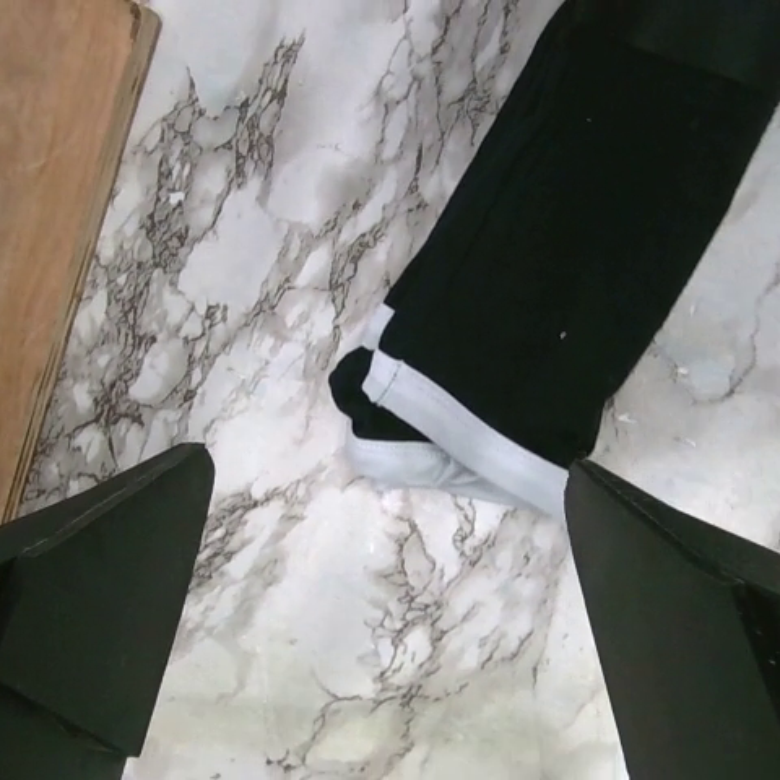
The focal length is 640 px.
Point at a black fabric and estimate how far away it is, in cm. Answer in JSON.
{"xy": [556, 260], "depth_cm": 24.0}
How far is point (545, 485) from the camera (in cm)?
24.2
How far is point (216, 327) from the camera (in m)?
0.299
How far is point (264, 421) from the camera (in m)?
0.297
